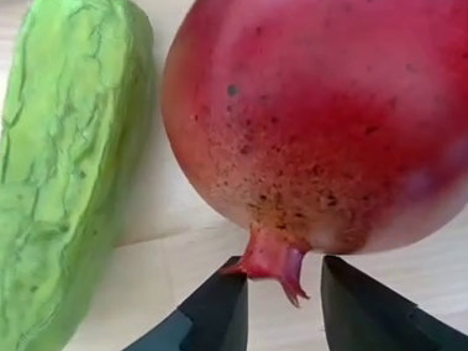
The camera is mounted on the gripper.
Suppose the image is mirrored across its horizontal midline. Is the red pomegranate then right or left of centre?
right
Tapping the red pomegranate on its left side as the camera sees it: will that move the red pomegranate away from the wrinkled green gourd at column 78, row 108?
yes
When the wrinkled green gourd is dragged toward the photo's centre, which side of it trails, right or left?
left
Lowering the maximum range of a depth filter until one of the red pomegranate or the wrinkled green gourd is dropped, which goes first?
the wrinkled green gourd
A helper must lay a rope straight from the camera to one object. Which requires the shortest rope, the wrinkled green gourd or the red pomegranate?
the red pomegranate
